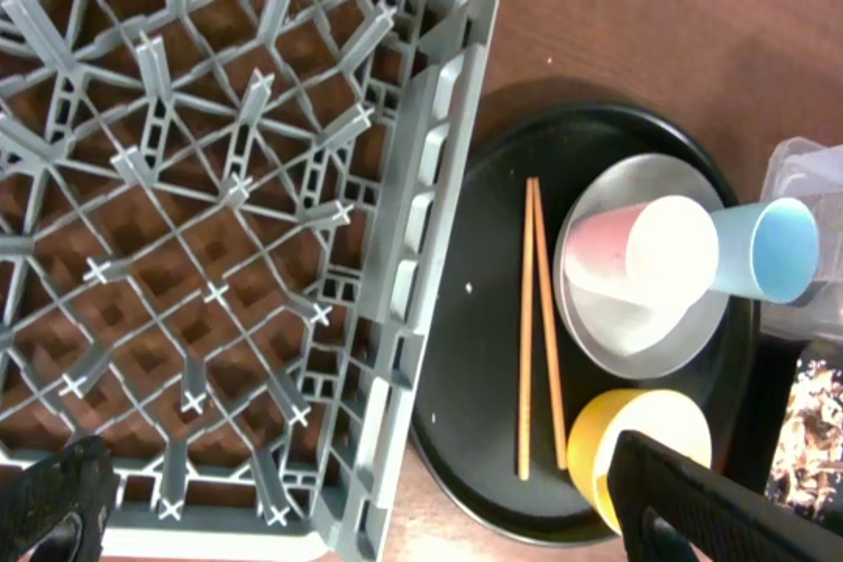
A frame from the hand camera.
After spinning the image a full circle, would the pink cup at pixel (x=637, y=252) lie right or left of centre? right
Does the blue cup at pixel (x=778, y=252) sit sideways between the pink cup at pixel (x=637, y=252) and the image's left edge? no
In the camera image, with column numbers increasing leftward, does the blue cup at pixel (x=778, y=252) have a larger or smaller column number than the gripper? smaller
